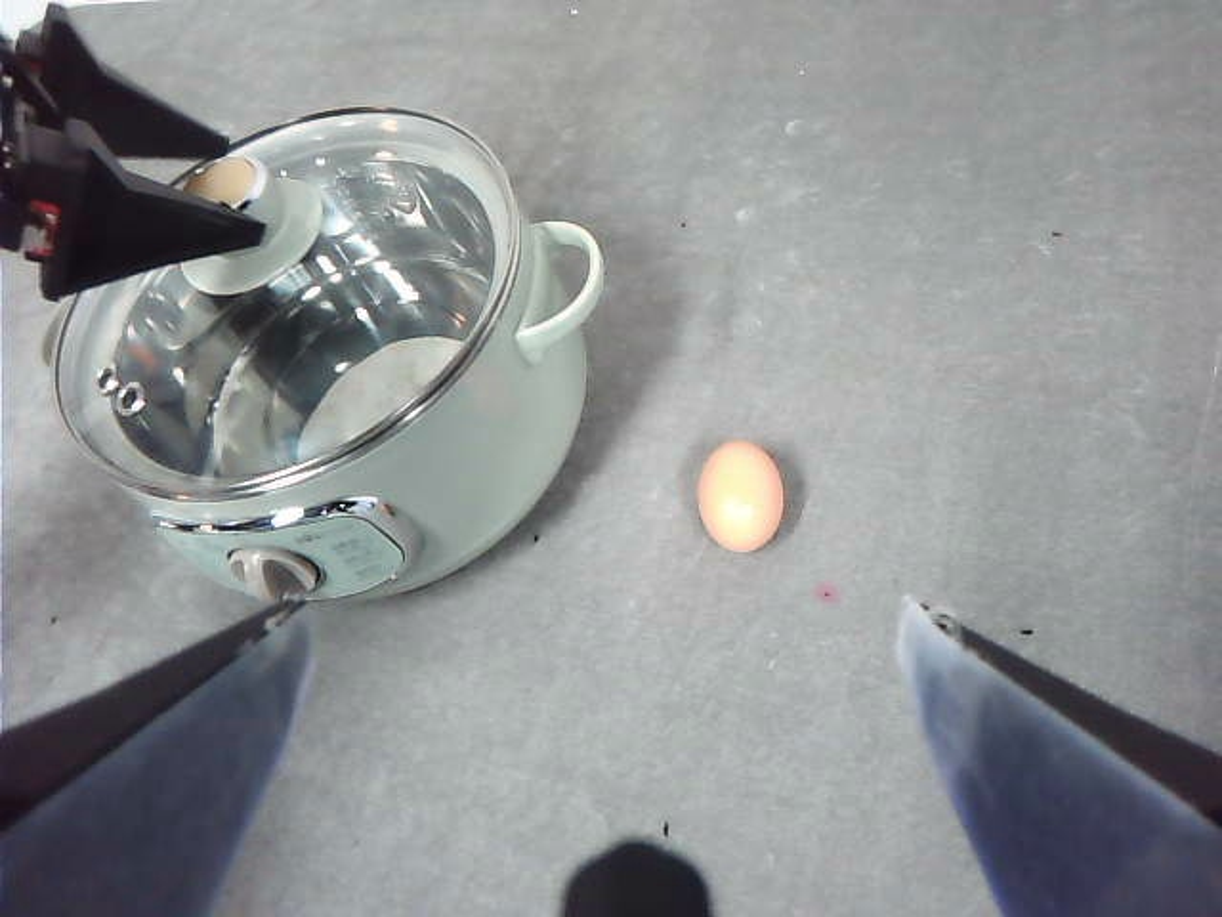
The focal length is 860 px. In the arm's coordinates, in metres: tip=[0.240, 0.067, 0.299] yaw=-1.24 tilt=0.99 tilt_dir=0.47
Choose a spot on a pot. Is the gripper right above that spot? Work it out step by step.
Pot: at (480, 449)
Spot straight below the gripper: (752, 895)
Offset right in the image ≈ -0.105 m
Offset up in the image ≈ 0.172 m
Image right, in the arm's axes = (cos(yaw), sin(yaw)) = (cos(-1.24), sin(-1.24)) = (0.325, -0.946)
Image up, in the arm's axes = (-sin(yaw), cos(yaw)) = (0.946, 0.325)
Move = offset right × image right + offset up × image up = -0.105 × (0.325, -0.946) + 0.172 × (0.946, 0.325) = (0.129, 0.155) m
Target = tip + move = (0.240, 0.067) + (0.129, 0.155) = (0.369, 0.222) m
Length of the move = √(0.129² + 0.155²) = 0.202 m
Lined up (within 0.02 m)? 0.202 ≥ 0.02, so no
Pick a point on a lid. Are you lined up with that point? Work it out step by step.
Lid: at (392, 251)
Spot straight below the gripper: (752, 895)
Offset right in the image ≈ -0.169 m
Offset up in the image ≈ 0.310 m
Image right, in the arm's axes = (cos(yaw), sin(yaw)) = (cos(-1.24), sin(-1.24)) = (0.325, -0.946)
Image up, in the arm's axes = (-sin(yaw), cos(yaw)) = (0.946, 0.325)
Move = offset right × image right + offset up × image up = -0.169 × (0.325, -0.946) + 0.310 × (0.946, 0.325) = (0.238, 0.261) m
Target = tip + move = (0.240, 0.067) + (0.238, 0.261) = (0.478, 0.328) m
Length of the move = √(0.238² + 0.261²) = 0.353 m
Lined up (within 0.02 m)? 0.353 ≥ 0.02, so no
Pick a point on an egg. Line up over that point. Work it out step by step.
Egg: at (743, 493)
Spot straight below the gripper: (752, 895)
Offset right in the image ≈ 0.012 m
Offset up in the image ≈ 0.167 m
Image right, in the arm's axes = (cos(yaw), sin(yaw)) = (cos(-1.24), sin(-1.24)) = (0.325, -0.946)
Image up, in the arm's axes = (-sin(yaw), cos(yaw)) = (0.946, 0.325)
Move = offset right × image right + offset up × image up = 0.012 × (0.325, -0.946) + 0.167 × (0.946, 0.325) = (0.162, 0.043) m
Target = tip + move = (0.240, 0.067) + (0.162, 0.043) = (0.402, 0.110) m
Length of the move = √(0.162² + 0.043²) = 0.168 m
Lined up already (within 0.02 m)? 0.168 ≥ 0.02, so no
